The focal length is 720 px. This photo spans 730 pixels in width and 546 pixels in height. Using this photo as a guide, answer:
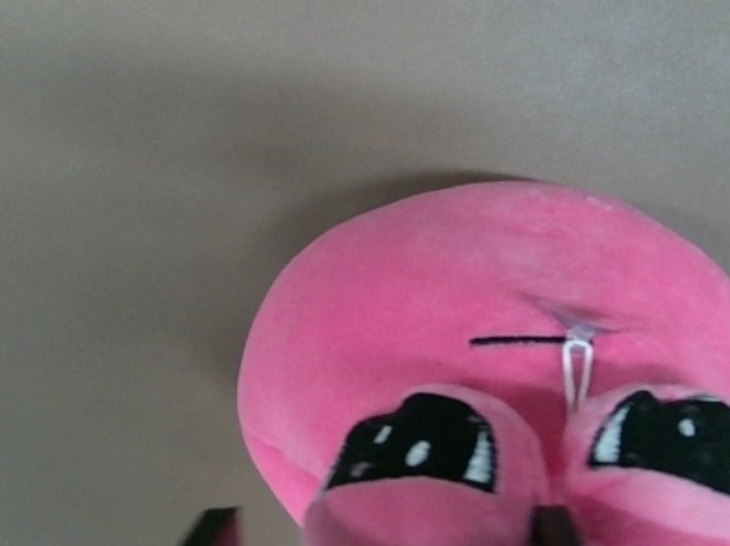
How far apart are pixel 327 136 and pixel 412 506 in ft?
0.641

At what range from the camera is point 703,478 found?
0.140 meters

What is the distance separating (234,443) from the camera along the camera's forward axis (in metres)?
0.350

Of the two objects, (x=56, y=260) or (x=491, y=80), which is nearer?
(x=491, y=80)

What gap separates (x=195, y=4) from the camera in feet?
0.980

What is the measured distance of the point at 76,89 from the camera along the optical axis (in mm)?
314

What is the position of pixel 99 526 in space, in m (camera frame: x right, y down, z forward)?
(-0.133, 0.127, 0.372)

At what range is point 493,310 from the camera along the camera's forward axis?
18.9 centimetres

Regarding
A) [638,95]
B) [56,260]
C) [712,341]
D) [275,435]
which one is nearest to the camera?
[712,341]

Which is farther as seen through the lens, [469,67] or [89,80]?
[89,80]

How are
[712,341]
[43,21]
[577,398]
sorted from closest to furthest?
[577,398]
[712,341]
[43,21]

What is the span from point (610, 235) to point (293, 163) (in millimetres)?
148

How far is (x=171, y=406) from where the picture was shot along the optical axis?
34.9cm

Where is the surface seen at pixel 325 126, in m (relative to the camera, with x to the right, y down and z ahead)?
(-0.016, -0.062, 0.305)

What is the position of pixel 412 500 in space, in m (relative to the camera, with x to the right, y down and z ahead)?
(0.010, 0.046, 0.143)

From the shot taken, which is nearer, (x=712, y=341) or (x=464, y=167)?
(x=712, y=341)

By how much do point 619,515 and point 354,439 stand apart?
60 mm

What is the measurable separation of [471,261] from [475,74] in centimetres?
12.0

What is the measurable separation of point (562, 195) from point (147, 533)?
0.272 meters

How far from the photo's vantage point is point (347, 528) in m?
0.147

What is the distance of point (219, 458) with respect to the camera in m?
0.354

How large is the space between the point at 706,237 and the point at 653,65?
7.7 cm

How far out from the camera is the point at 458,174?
30.3 cm
